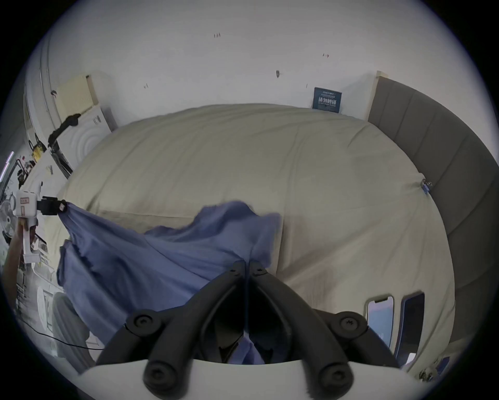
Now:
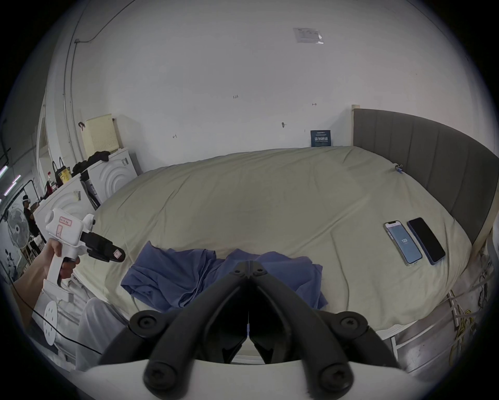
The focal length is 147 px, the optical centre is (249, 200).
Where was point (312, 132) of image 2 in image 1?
[316, 90]
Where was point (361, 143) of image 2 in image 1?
[379, 121]
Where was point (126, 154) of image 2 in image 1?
[98, 111]
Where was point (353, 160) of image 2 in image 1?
[365, 145]
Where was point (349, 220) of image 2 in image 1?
[311, 287]
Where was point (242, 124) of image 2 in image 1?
[222, 70]
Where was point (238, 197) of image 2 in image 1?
[164, 187]
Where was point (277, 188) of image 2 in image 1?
[221, 178]
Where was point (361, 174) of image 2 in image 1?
[371, 177]
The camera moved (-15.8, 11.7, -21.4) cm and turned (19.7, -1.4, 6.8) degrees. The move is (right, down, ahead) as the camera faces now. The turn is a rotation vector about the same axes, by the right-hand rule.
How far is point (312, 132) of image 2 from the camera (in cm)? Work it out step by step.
In image 1: (316, 90)
Lens distortion: too large to triangulate
Depth by eye ≈ 105.9 cm
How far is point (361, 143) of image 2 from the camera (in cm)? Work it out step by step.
In image 1: (379, 121)
Lens distortion: too large to triangulate
Depth by eye ≈ 81.7 cm
